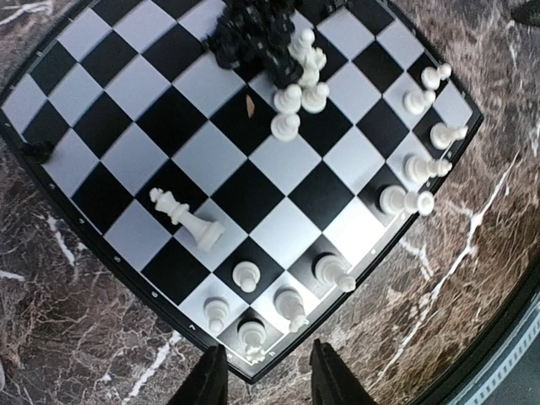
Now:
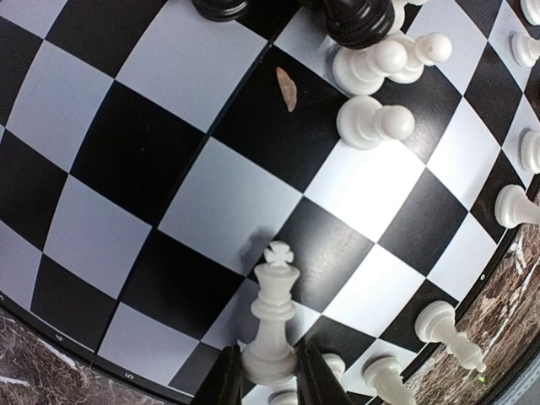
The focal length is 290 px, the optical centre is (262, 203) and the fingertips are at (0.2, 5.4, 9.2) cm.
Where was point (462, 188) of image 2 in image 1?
[350, 179]
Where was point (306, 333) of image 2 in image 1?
[237, 247]
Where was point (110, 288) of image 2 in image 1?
[132, 188]
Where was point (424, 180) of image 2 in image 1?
[320, 167]
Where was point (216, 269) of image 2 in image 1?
[195, 188]
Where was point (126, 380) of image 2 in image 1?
[114, 264]
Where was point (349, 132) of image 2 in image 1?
[275, 130]
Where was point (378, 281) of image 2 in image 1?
[287, 223]
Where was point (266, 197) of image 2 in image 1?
[229, 155]
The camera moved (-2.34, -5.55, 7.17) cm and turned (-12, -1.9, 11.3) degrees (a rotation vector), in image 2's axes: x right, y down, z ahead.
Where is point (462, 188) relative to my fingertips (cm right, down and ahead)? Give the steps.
In image 1: (350, 179)
Lens distortion: too large to triangulate
Estimated depth ~ 9.2 cm
Right of the camera ~ 7.6 cm
Down from the camera ~ -0.6 cm
From the fingertips = (right, down, depth) - fingertips = (7.6, -0.6, 9.2) - (0.2, 5.4, 9.2) = (7.4, -6.0, 0.0) cm
Is that point where the fingertips would close? no
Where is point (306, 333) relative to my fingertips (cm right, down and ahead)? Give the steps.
In image 1: (237, 247)
Lens distortion: noticeable, but triangulation still works here
With the camera's turn undone = (237, 247) rotated by (12, 1.9, -11.3) degrees = (250, 189)
Parallax in y = 189 - 333 = -144 px
Pixels from centre = 189 - 203 = -14 px
Depth = (focal length * move down - pixels from centre * move ahead) / parallax = (290 * (-5.55) - (-14) * 7.17) / (-144) = (-1609.5 - (-100.38)) / (-144) = -1509.12 / (-144) = 10.5 cm
Right of the camera ~ 1.7 cm
Down from the camera ~ 5.1 cm
From the fingertips = (right, down, depth) - fingertips = (1.7, 5.1, 10.5) - (0.2, 5.4, 9.2) = (1.5, -0.3, 1.3) cm
Is that point where the fingertips would close? maybe
